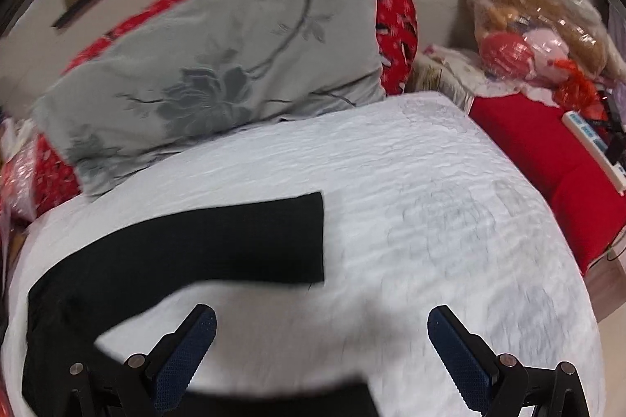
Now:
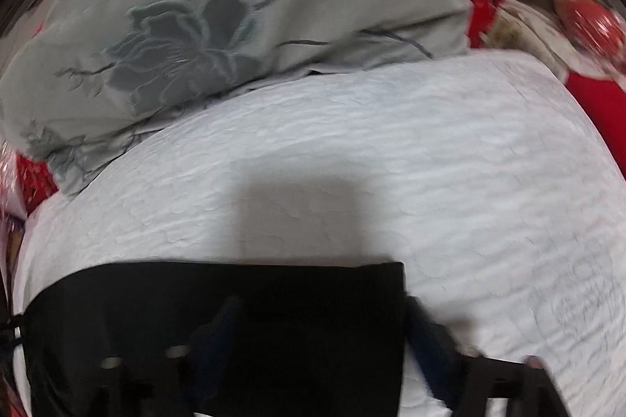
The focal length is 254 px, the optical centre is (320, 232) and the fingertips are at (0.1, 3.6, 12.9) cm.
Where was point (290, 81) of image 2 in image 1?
[268, 125]
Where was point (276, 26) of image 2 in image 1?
[262, 91]
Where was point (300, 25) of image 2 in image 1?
[275, 90]
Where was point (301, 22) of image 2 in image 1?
[276, 88]
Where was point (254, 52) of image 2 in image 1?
[248, 106]
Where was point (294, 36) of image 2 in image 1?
[272, 97]
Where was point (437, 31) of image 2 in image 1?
[357, 89]
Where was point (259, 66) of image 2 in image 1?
[250, 114]
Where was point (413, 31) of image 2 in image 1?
[342, 90]
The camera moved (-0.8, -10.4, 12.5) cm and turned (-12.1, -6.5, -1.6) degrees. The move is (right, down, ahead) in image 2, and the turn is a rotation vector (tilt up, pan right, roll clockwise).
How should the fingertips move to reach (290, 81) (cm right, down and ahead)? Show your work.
Same point in image 1: (268, 125)
Lens distortion: too large to triangulate
Depth by eye ≈ 21.1 cm
Right of the camera ≈ -2.9 cm
Down from the camera ≈ -14.5 cm
Offset = (right, down, depth) - fingertips = (-2.9, -14.5, 21.1) - (0.1, 3.6, 12.9) = (-3.0, -18.1, 8.2) cm
Would closing now pinch that exact spot? no
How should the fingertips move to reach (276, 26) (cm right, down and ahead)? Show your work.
Same point in image 1: (262, 91)
Lens distortion: too large to triangulate
Depth by eye ≈ 15.3 cm
Right of the camera ≈ -3.6 cm
Down from the camera ≈ -16.8 cm
Offset = (right, down, depth) - fingertips = (-3.6, -16.8, 15.3) - (0.1, 3.6, 12.9) = (-3.7, -20.4, 2.4) cm
Would closing now pinch that exact spot? no
